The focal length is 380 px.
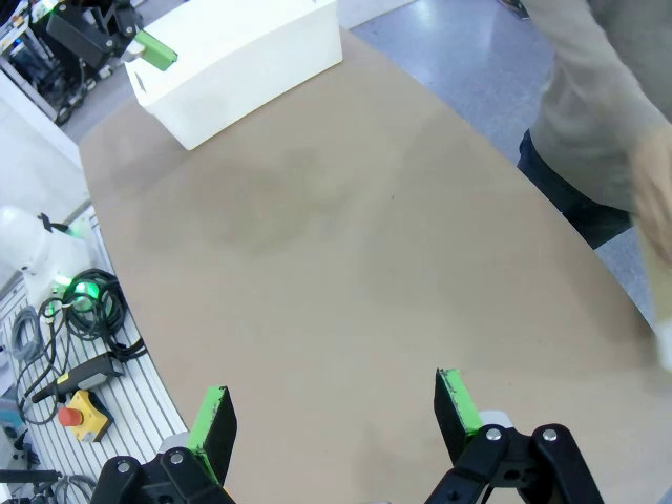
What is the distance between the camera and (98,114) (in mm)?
2454

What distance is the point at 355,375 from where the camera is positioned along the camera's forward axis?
0.458m

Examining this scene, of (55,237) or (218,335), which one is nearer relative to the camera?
(218,335)

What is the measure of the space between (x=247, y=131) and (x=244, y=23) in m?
0.254

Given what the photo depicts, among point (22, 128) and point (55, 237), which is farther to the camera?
point (22, 128)

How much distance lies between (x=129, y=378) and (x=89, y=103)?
2979 millimetres

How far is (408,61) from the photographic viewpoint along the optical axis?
187.9 centimetres

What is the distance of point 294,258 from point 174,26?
51.5 centimetres

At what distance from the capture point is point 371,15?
2091mm

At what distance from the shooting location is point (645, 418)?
1.198 ft

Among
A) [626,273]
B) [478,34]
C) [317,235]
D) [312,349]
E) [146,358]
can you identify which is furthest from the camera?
[478,34]

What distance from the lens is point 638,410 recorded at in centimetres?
37.2

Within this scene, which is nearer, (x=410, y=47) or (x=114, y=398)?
(x=114, y=398)

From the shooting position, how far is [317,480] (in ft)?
1.387

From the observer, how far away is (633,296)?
1.201 metres

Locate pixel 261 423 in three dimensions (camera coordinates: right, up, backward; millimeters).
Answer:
(-93, -204, -456)

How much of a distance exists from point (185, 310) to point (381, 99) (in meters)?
0.457

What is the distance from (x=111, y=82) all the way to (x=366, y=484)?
11.197ft

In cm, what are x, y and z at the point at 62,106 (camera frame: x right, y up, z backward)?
(-251.1, 146.0, -266.2)

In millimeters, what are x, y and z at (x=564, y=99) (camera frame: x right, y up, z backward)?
(371, 267, -496)

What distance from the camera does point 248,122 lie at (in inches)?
24.43

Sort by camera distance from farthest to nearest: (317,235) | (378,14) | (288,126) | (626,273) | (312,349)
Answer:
1. (378,14)
2. (626,273)
3. (288,126)
4. (317,235)
5. (312,349)

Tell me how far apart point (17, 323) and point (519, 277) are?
3.715ft
